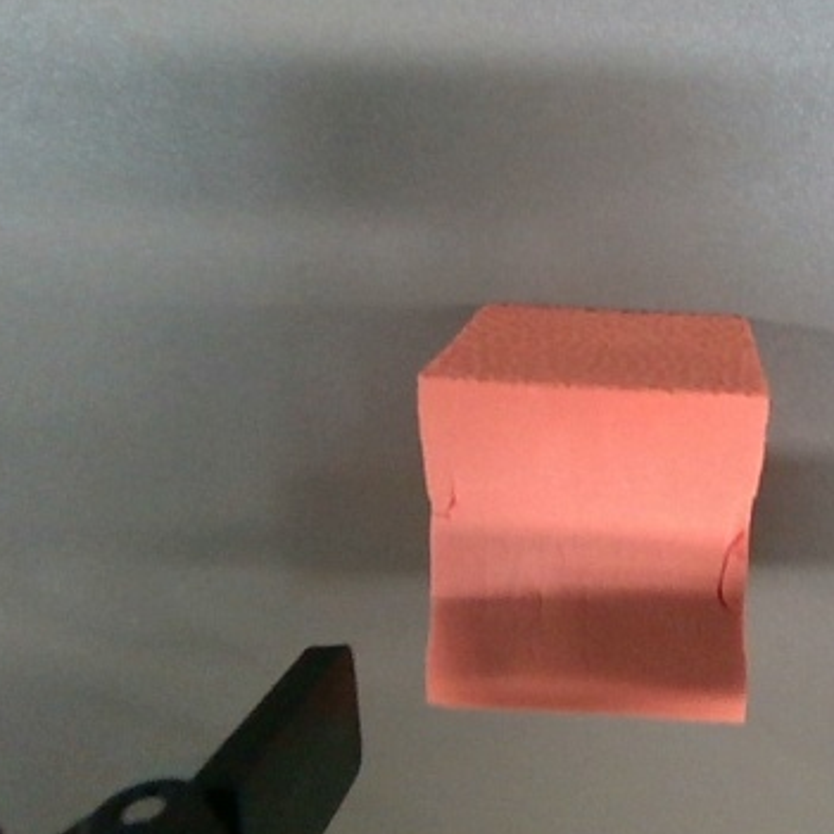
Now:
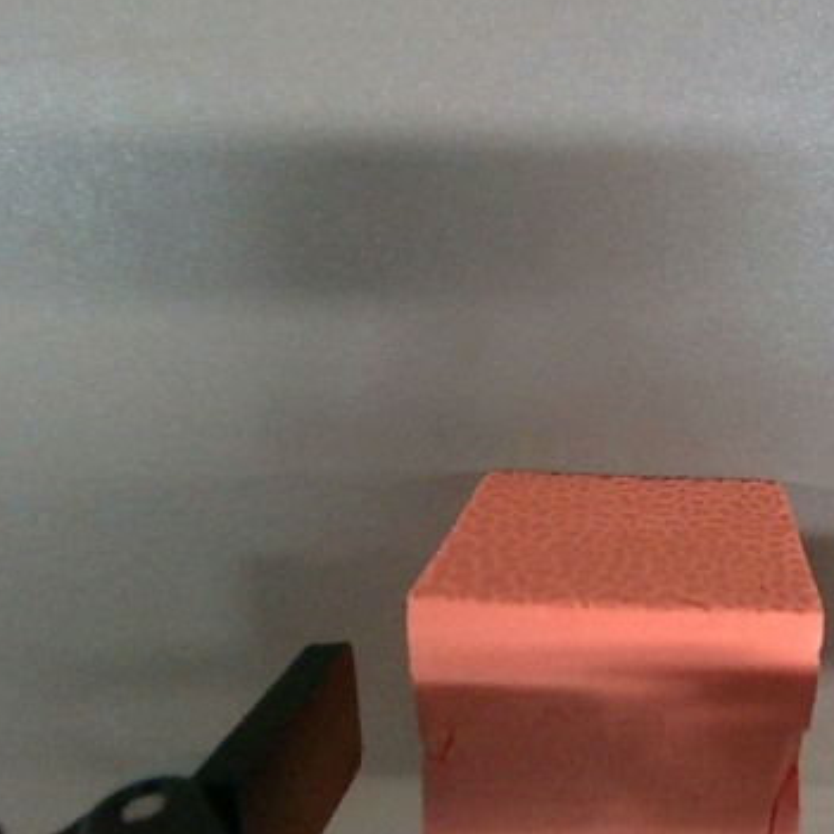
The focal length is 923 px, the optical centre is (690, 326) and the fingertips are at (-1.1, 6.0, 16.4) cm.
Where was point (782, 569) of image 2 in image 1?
[739, 369]
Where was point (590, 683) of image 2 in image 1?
[571, 448]
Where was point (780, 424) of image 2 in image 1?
[748, 270]
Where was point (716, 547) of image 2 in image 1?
[683, 355]
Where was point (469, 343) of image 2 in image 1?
[474, 214]
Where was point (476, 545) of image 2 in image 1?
[476, 348]
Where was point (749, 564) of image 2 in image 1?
[710, 366]
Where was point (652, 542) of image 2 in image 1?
[627, 351]
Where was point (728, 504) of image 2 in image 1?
[697, 329]
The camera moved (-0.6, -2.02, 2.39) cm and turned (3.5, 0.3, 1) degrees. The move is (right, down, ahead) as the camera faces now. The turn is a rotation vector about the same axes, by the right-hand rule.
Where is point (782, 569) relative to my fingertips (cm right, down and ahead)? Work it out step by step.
Match in image 1: (739, 369)
Lens distortion: small
Corrected for the turn = (739, 369) rotated by (-3.5, -0.3, -1) degrees = (736, 425)
Parallax in y = 425 - 569 = -144 px
Pixels from centre = 425 - 326 = 99 px
Depth = (focal length * move down - pixels from centre * move ahead) / parallax = (923 * (-2.02) - 99 * 2.39) / (-144) = (-1864.46 - 236.61) / (-144) = -2101.07 / (-144) = 14.6 cm
Right of the camera = (x - centre x) * depth / focal length = (782 - 690) * 14.6 / 923 = 1.5 cm
Down from the camera = (y - centre y) * depth / focal length = (569 - 326) * 14.6 / 923 = 3.8 cm
From the fingertips = (right, down, depth) - fingertips = (1.5, 3.8, 14.6) - (-1.1, 6.0, 16.4) = (2.6, -2.2, -1.8) cm
Between the fingers? no
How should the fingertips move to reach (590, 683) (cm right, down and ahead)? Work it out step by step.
Match in image 1: (571, 448)
Lens distortion: small
Corrected for the turn = (571, 448) rotated by (-3.5, -0.3, -1) degrees = (568, 508)
Parallax in y = 508 - 683 = -175 px
Pixels from centre = 508 - 326 = 182 px
Depth = (focal length * move down - pixels from centre * move ahead) / parallax = (923 * (-2.02) - 182 * 2.39) / (-175) = (-1864.46 - 434.98) / (-175) = -2299.44 / (-175) = 13.1 cm
Right of the camera = (x - centre x) * depth / focal length = (590 - 690) * 13.1 / 923 = -1.4 cm
Down from the camera = (y - centre y) * depth / focal length = (683 - 326) * 13.1 / 923 = 5.1 cm
From the fingertips = (right, down, depth) - fingertips = (-1.4, 5.1, 13.1) - (-1.1, 6.0, 16.4) = (-0.3, -0.9, -3.3) cm
Between the fingers? maybe
